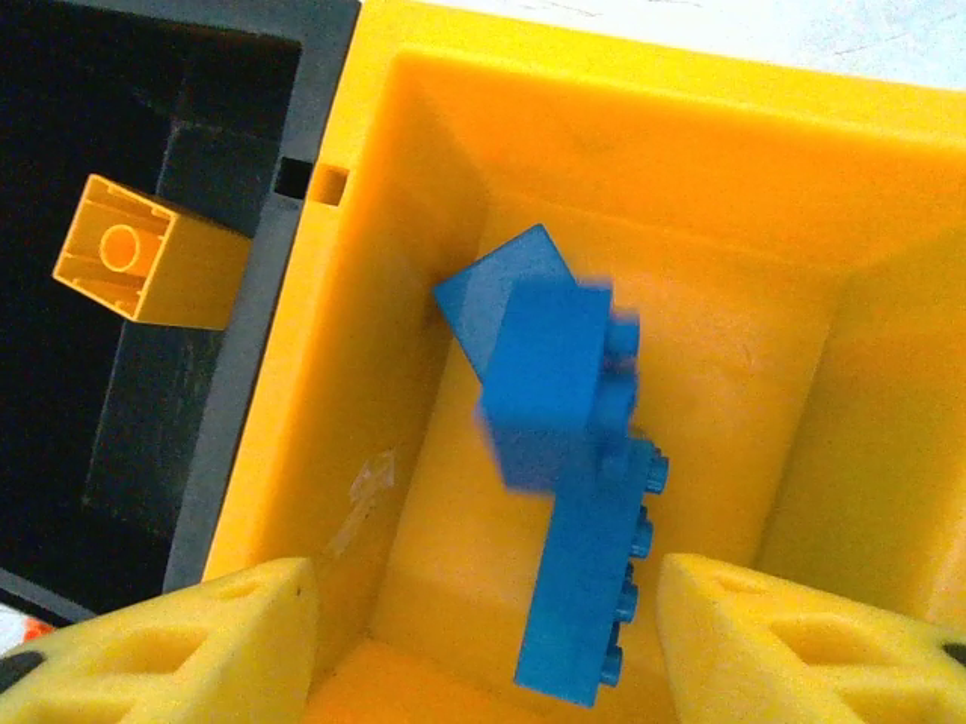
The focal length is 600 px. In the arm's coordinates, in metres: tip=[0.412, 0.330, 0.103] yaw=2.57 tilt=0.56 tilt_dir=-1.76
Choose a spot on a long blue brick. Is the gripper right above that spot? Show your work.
Long blue brick: pixel (596, 590)
Where the gripper would land: (548, 501)
Error right in the image ≈ 0.016 m
Error up in the image ≈ -0.015 m
Image right, in the arm's axes = (cos(yaw), sin(yaw)) = (cos(2.57), sin(2.57)) = (-0.841, 0.541)
Image up, in the arm's axes = (-sin(yaw), cos(yaw)) = (-0.541, -0.841)
Move = error right * image right + error up * image up = 0.016 * (-0.841, 0.541) + (-0.015) * (-0.541, -0.841) = (-0.005, 0.021) m
Target = tip + move = (0.412, 0.330) + (-0.005, 0.021) = (0.407, 0.351) m
Length of the move = sqrt((-0.005)^2 + 0.021^2) = 0.022 m
Lined up (within 0.02 m)? 0.022 >= 0.02, so no
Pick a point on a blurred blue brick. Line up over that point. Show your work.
Blurred blue brick: pixel (551, 364)
Where the gripper would land: (548, 501)
Error right in the image ≈ 0.006 m
Error up in the image ≈ 0.037 m
Image right, in the arm's axes = (cos(yaw), sin(yaw)) = (cos(2.57), sin(2.57)) = (-0.841, 0.541)
Image up, in the arm's axes = (-sin(yaw), cos(yaw)) = (-0.541, -0.841)
Move = error right * image right + error up * image up = 0.006 * (-0.841, 0.541) + 0.037 * (-0.541, -0.841) = (-0.025, -0.028) m
Target = tip + move = (0.412, 0.330) + (-0.025, -0.028) = (0.387, 0.302) m
Length of the move = sqrt((-0.025)^2 + (-0.028)^2) = 0.038 m
Already lined up (within 0.02 m)? 0.038 >= 0.02, so no
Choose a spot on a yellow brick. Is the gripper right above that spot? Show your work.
Yellow brick: pixel (153, 272)
Where the gripper would land: (548, 501)
Error right in the image ≈ -0.098 m
Error up in the image ≈ 0.064 m
Image right, in the arm's axes = (cos(yaw), sin(yaw)) = (cos(2.57), sin(2.57)) = (-0.841, 0.541)
Image up, in the arm's axes = (-sin(yaw), cos(yaw)) = (-0.541, -0.841)
Move = error right * image right + error up * image up = -0.098 * (-0.841, 0.541) + 0.064 * (-0.541, -0.841) = (0.048, -0.107) m
Target = tip + move = (0.412, 0.330) + (0.048, -0.107) = (0.460, 0.223) m
Length of the move = sqrt(0.048^2 + (-0.107)^2) = 0.117 m
Lined up (within 0.02 m)? 0.117 >= 0.02, so no
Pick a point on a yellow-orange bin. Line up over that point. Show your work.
Yellow-orange bin: pixel (755, 198)
Where the gripper would land: (548, 501)
Error right in the image ≈ 0.049 m
Error up in the image ≈ 0.071 m
Image right, in the arm's axes = (cos(yaw), sin(yaw)) = (cos(2.57), sin(2.57)) = (-0.841, 0.541)
Image up, in the arm's axes = (-sin(yaw), cos(yaw)) = (-0.541, -0.841)
Move = error right * image right + error up * image up = 0.049 * (-0.841, 0.541) + 0.071 * (-0.541, -0.841) = (-0.080, -0.033) m
Target = tip + move = (0.412, 0.330) + (-0.080, -0.033) = (0.332, 0.297) m
Length of the move = sqrt((-0.080)^2 + (-0.033)^2) = 0.087 m
Already lined up (within 0.02 m)? 0.087 >= 0.02, so no
